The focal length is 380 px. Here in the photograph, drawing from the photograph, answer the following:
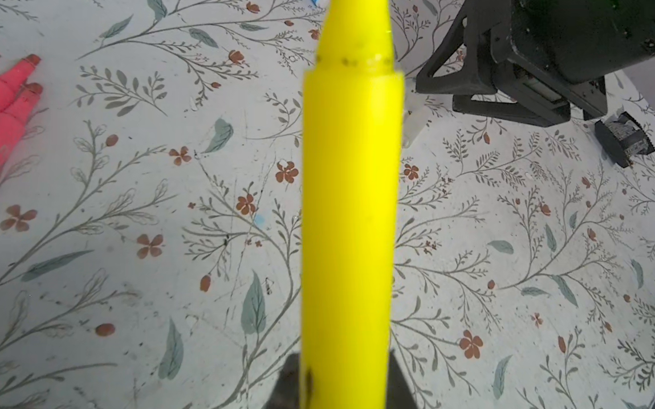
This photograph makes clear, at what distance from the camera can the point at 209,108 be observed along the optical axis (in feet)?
0.86

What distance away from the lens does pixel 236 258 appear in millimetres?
236

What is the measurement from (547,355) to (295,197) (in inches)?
8.64

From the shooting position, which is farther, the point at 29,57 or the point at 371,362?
the point at 29,57

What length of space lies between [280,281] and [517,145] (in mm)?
270

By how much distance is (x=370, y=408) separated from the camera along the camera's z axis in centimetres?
6.8

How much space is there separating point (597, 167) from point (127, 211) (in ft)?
1.47

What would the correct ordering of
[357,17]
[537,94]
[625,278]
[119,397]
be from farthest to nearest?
[625,278], [537,94], [119,397], [357,17]

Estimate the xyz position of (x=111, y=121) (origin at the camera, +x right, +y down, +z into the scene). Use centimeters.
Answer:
(-13.1, -4.8, 23.5)

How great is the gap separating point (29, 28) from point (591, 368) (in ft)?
1.49

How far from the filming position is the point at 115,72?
245 mm

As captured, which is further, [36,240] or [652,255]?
[652,255]

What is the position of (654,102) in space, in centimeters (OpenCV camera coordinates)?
(48.9, -14.3, 53.8)

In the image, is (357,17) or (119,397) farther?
(119,397)

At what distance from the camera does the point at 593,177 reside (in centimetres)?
39.6

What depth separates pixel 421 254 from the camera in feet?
0.93

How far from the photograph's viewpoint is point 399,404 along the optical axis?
78mm

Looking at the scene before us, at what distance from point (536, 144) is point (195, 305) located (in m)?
0.34

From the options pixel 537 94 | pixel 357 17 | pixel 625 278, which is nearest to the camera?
pixel 357 17

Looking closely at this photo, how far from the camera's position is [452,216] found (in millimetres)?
307

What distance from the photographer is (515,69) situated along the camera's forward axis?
205mm

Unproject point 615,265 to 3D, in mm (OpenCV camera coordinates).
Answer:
(273, 53, 359)

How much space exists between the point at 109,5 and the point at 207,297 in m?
0.20
